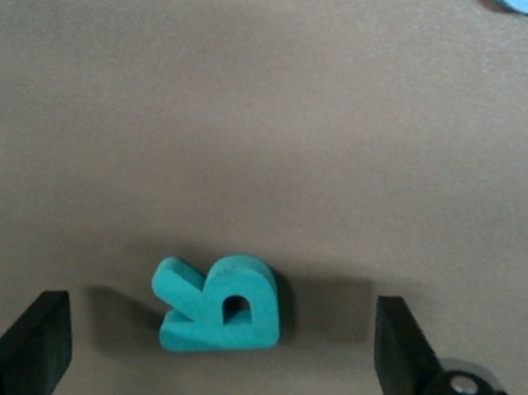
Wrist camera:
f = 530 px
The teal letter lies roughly 2.6cm from the fingertips.
